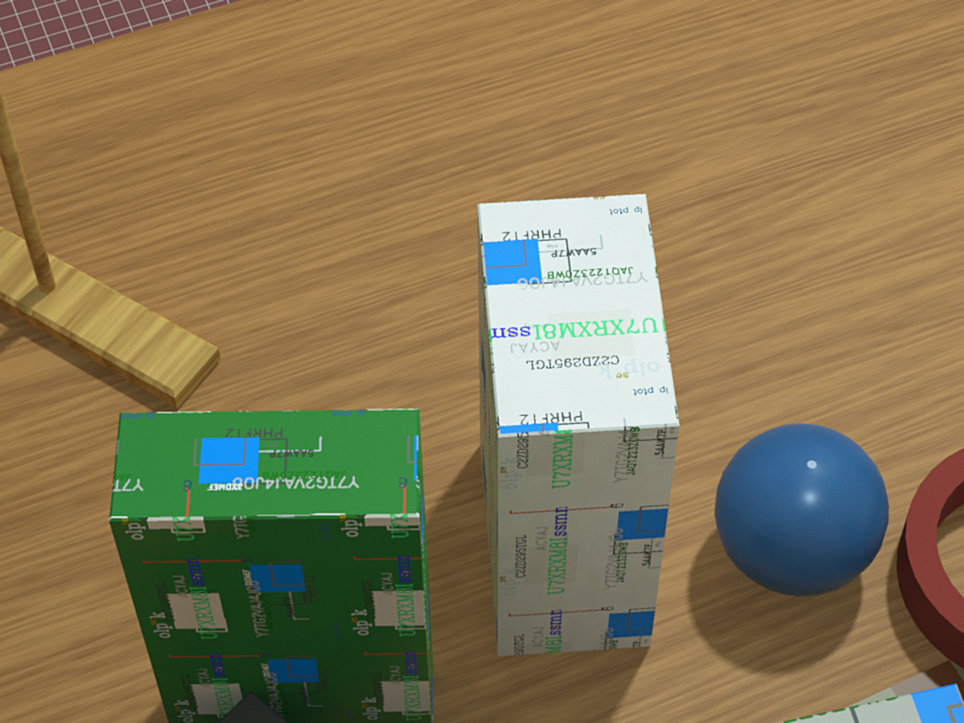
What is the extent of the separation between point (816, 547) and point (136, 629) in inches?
10.45

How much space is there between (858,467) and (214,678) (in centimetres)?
25.3

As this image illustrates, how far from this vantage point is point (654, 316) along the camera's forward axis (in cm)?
72.9

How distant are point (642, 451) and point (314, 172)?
30.8cm

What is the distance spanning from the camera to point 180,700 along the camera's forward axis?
2.505ft

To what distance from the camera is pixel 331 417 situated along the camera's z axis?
67.9cm

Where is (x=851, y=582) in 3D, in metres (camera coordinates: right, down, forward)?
(0.142, 0.085, 0.827)

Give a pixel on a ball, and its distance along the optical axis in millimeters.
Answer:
[802, 509], 799 millimeters

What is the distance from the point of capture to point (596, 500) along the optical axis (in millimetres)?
741

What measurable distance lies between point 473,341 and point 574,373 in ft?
0.676

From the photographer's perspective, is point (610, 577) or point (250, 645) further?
point (610, 577)

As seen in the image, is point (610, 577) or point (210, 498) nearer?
point (210, 498)

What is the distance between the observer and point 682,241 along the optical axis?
3.112ft

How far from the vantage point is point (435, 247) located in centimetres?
94.7

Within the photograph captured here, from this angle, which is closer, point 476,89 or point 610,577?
point 610,577

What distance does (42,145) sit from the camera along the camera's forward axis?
98.1 centimetres

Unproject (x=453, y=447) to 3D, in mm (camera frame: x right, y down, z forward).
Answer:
(-12, 36, 889)

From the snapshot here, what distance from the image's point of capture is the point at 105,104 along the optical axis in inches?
39.17
